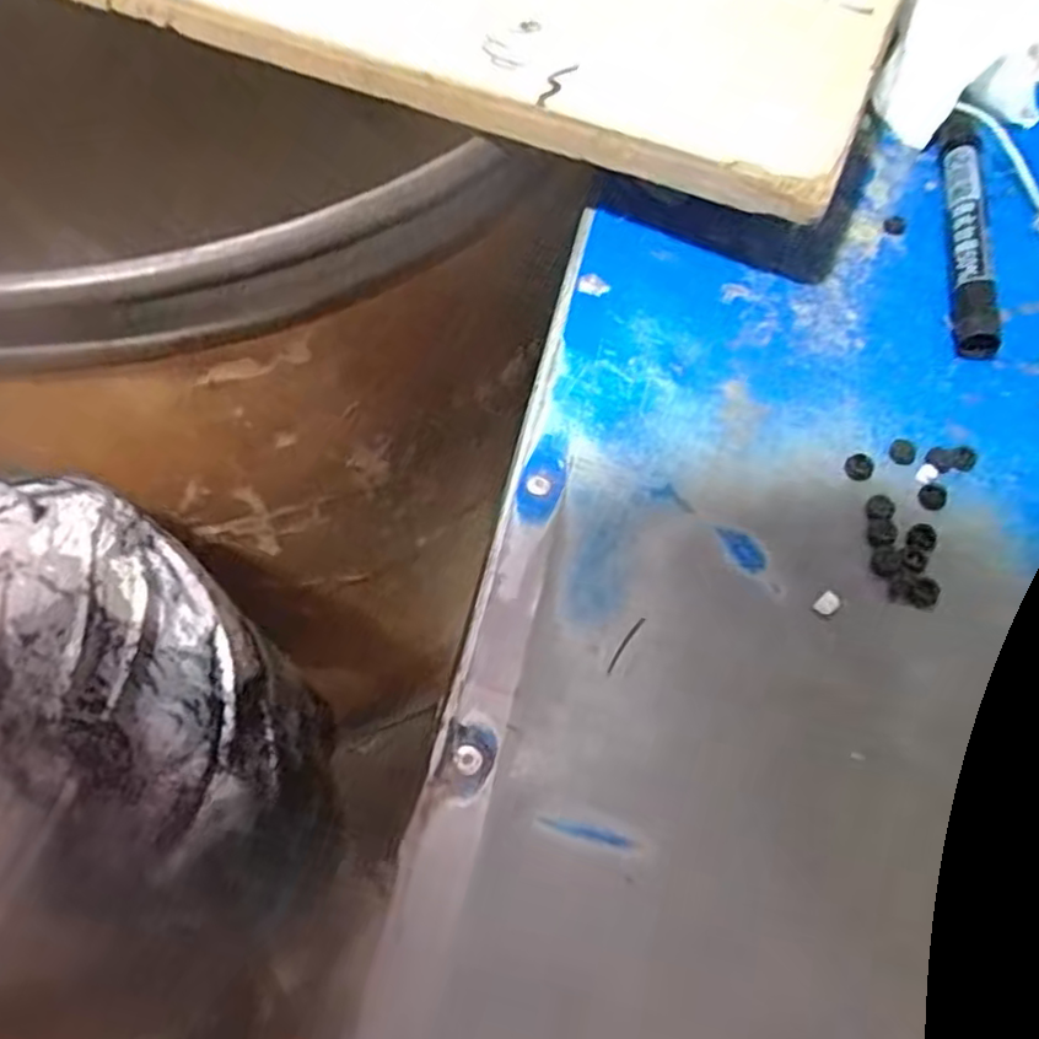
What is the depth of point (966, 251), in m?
0.30
